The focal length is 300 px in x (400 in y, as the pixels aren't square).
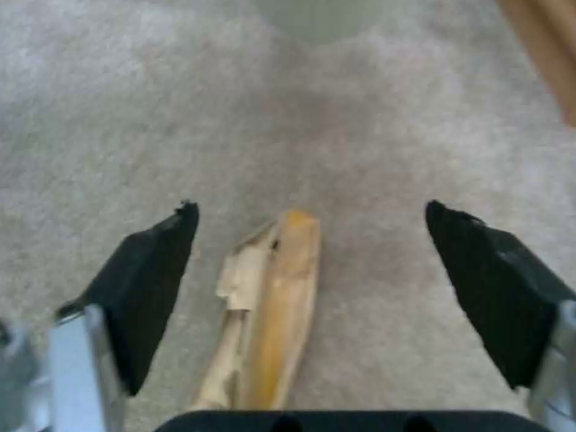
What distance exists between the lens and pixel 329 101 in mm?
404

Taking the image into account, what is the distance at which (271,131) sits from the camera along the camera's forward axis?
1.201 ft

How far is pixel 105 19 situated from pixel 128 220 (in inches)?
9.18

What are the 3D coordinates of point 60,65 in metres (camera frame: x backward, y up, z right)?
(-0.346, 0.131, -0.264)

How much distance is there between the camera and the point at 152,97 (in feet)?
1.161

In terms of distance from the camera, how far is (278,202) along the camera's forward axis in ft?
1.069

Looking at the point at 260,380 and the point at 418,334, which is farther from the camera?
the point at 418,334

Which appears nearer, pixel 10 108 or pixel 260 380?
pixel 260 380

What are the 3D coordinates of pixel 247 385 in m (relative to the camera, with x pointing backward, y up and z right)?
(-0.226, -0.096, -0.031)

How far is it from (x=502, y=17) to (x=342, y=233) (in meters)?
0.554

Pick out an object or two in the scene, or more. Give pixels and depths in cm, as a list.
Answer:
- packet (270, 303): 24.8 cm

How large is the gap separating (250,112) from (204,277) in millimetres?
170

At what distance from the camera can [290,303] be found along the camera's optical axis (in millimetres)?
246

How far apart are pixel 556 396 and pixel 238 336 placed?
21.0cm

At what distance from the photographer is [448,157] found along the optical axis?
0.402 metres

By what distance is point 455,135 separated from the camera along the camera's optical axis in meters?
0.423

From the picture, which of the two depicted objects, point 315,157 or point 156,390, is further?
point 315,157

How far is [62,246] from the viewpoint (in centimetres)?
26.8
